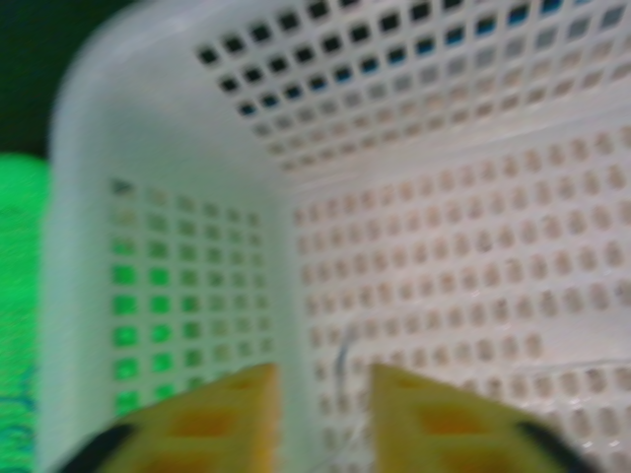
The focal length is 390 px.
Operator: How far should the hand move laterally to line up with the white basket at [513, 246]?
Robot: right by 3 inches
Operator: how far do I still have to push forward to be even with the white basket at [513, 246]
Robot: 3 inches
